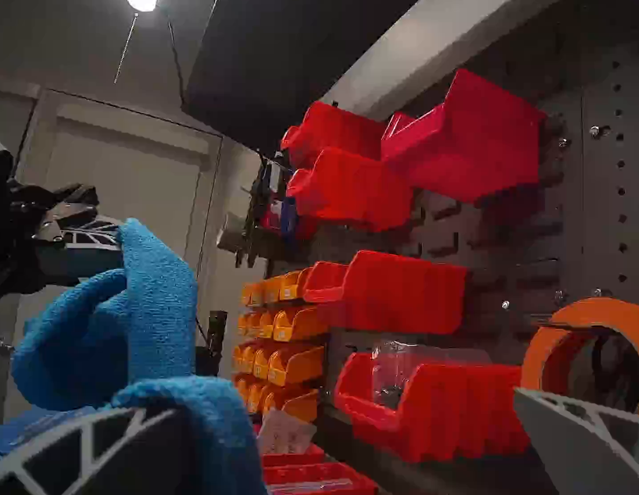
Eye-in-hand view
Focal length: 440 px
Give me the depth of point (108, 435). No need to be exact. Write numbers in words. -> Eight centimetres.
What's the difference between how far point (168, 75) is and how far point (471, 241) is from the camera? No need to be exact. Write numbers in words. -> Two hundred twenty-eight centimetres.
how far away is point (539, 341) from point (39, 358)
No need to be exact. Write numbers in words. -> Thirty-five centimetres.
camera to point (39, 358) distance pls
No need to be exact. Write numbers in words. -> Twenty-seven centimetres.
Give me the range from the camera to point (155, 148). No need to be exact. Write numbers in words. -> Two hundred sixty-nine centimetres.
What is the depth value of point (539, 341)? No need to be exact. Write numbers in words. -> Thirty centimetres.
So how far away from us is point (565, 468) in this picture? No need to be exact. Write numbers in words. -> Eight centimetres.
